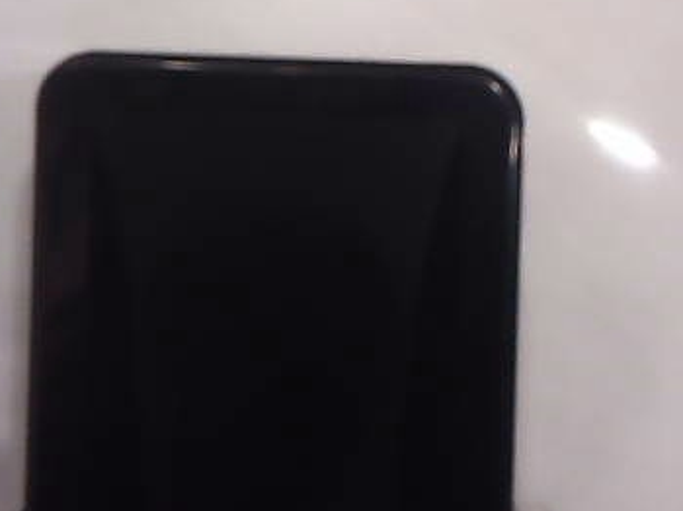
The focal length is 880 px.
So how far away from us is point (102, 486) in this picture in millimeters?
It's about 97 mm away.
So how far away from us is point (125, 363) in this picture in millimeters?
It's about 99 mm away.
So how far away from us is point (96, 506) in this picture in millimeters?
It's about 97 mm away.
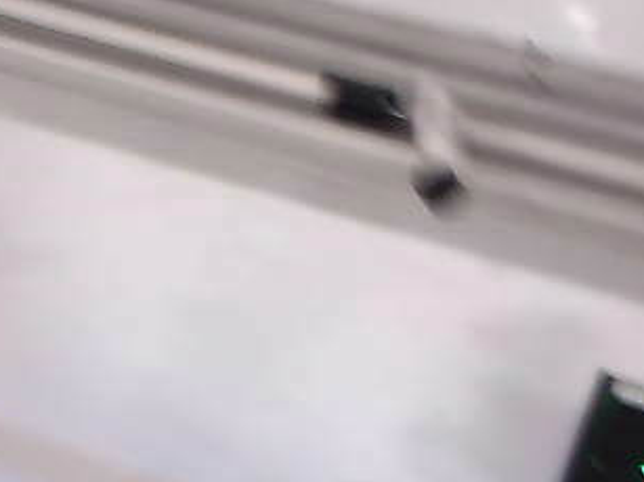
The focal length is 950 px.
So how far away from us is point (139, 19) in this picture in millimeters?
It's about 445 mm away.
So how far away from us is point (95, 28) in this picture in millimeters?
It's about 443 mm away.
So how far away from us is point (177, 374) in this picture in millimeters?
It's about 961 mm away.
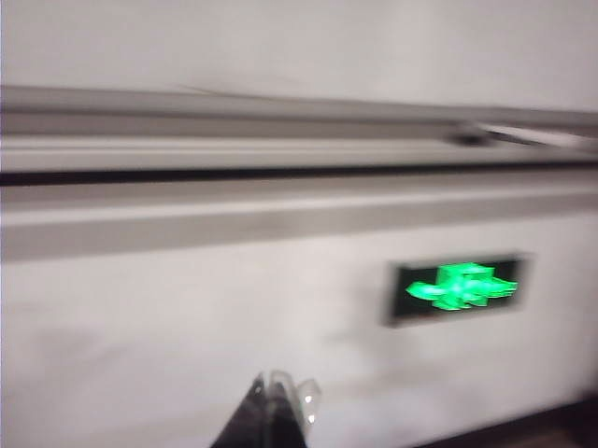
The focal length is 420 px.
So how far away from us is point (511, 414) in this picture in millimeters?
It's about 1282 mm away.
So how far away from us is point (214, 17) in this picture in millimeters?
It's about 337 mm away.
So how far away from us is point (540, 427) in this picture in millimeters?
It's about 1373 mm away.
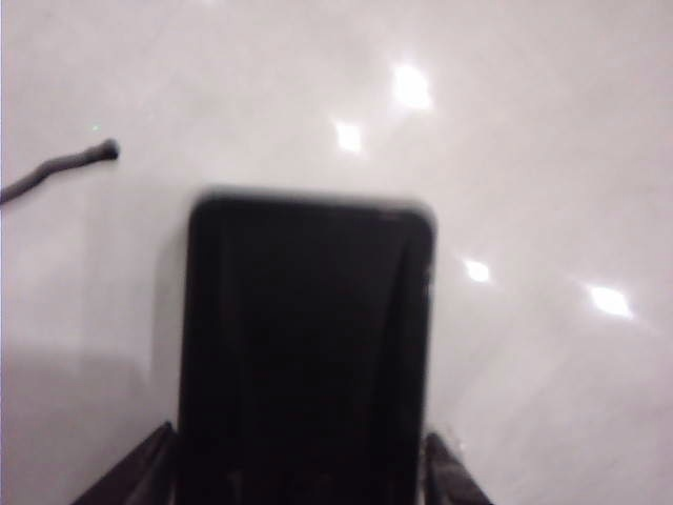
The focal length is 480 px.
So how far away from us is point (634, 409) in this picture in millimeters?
It's about 144 mm away.
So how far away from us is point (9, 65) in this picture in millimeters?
It's about 114 mm away.
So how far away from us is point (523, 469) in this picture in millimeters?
It's about 139 mm away.
